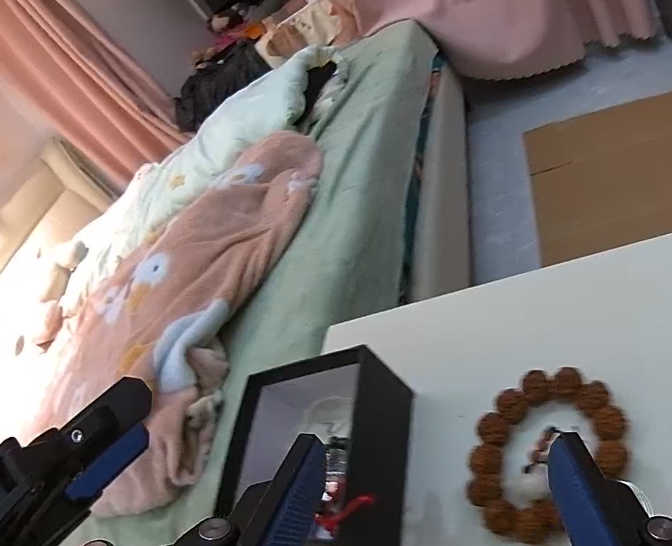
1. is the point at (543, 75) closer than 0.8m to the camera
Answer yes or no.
no
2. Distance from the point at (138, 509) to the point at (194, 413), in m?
Just about 0.125m.
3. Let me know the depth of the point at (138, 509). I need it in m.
Its depth is about 0.363m.
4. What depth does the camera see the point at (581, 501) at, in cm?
Roughly 7.2cm.
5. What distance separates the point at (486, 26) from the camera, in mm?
About 1180mm from the camera.
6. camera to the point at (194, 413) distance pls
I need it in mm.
I'd say 381mm.
